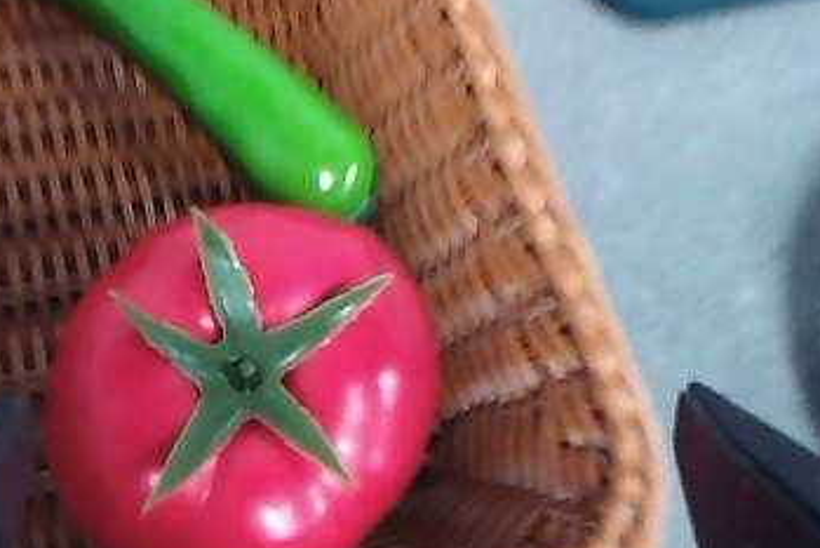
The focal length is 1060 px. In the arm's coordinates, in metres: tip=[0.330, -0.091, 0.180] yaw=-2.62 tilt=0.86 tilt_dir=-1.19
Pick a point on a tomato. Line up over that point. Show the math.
Tomato: pixel (247, 401)
Going straight down, the gripper lands at: (294, 537)
Error right in the image ≈ -0.010 m
Error up in the image ≈ 0.023 m
Image right, in the arm's axes = (cos(yaw), sin(yaw)) = (cos(-2.62), sin(-2.62)) = (-0.867, -0.498)
Image up, in the arm's axes = (-sin(yaw), cos(yaw)) = (0.498, -0.867)
Move = error right · image right + error up · image up = -0.010 · (-0.867, -0.498) + 0.023 · (0.498, -0.867) = (0.020, -0.015) m
Goal = tip + move = (0.330, -0.091) + (0.020, -0.015) = (0.350, -0.106) m
Distance to move = √(0.020² + (-0.015)²) = 0.025 m
Lined up before the move (within 0.02 m)? 0.025 ≥ 0.02, so no
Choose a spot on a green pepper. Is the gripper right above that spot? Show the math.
Green pepper: pixel (121, 22)
Going straight down, the gripper lands at: (294, 537)
Error right in the image ≈ -0.045 m
Error up in the image ≈ 0.128 m
Image right, in the arm's axes = (cos(yaw), sin(yaw)) = (cos(-2.62), sin(-2.62)) = (-0.867, -0.498)
Image up, in the arm's axes = (-sin(yaw), cos(yaw)) = (0.498, -0.867)
Move = error right · image right + error up · image up = -0.045 · (-0.867, -0.498) + 0.128 · (0.498, -0.867) = (0.103, -0.089) m
Goal = tip + move = (0.330, -0.091) + (0.103, -0.089) = (0.433, -0.180) m
Distance to move = √(0.103² + (-0.089)²) = 0.136 m
Lined up (within 0.02 m)? 0.136 ≥ 0.02, so no
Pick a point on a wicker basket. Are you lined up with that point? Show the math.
Wicker basket: pixel (518, 189)
Going straight down, the gripper lands at: (294, 537)
Error right in the image ≈ 0.050 m
Error up in the image ≈ 0.079 m
Image right, in the arm's axes = (cos(yaw), sin(yaw)) = (cos(-2.62), sin(-2.62)) = (-0.867, -0.498)
Image up, in the arm's axes = (-sin(yaw), cos(yaw)) = (0.498, -0.867)
Move = error right · image right + error up · image up = 0.050 · (-0.867, -0.498) + 0.079 · (0.498, -0.867) = (-0.004, -0.093) m
Goal = tip + move = (0.330, -0.091) + (-0.004, -0.093) = (0.326, -0.184) m
Distance to move = √((-0.004)² + (-0.093)²) = 0.093 m
Lined up (within 0.02 m)? 0.093 ≥ 0.02, so no
